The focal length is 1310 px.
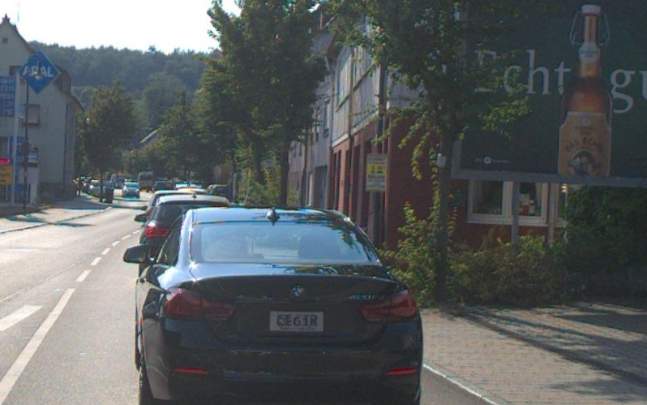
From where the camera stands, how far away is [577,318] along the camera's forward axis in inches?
638

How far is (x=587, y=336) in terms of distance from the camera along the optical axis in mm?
14459

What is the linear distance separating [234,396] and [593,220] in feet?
45.6

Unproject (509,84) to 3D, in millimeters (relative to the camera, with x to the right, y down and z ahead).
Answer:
(2698, -1636, 19569)

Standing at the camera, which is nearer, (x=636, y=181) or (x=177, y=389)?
(x=177, y=389)

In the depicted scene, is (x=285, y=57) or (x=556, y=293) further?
(x=285, y=57)

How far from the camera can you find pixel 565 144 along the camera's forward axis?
19.6 metres

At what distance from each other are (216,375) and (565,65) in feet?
43.2

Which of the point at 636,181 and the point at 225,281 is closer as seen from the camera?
the point at 225,281

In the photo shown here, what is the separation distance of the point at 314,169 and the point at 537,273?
3839cm

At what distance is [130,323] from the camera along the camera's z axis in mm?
14912

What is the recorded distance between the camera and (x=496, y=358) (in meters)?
12.3

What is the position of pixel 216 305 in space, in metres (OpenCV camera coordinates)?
(-0.62, 0.57, 7.56)

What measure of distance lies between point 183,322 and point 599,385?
175 inches

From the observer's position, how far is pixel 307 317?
7570mm

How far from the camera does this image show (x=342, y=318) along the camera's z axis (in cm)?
764

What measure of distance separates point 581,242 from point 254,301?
12803 mm

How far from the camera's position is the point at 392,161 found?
25.7m

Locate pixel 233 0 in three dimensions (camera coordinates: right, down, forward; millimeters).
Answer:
(-2514, -5417, 36740)

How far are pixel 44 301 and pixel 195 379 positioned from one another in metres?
10.3

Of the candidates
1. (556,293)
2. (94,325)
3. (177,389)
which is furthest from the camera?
(556,293)

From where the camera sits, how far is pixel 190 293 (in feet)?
25.1

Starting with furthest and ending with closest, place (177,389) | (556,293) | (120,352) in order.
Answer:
(556,293), (120,352), (177,389)
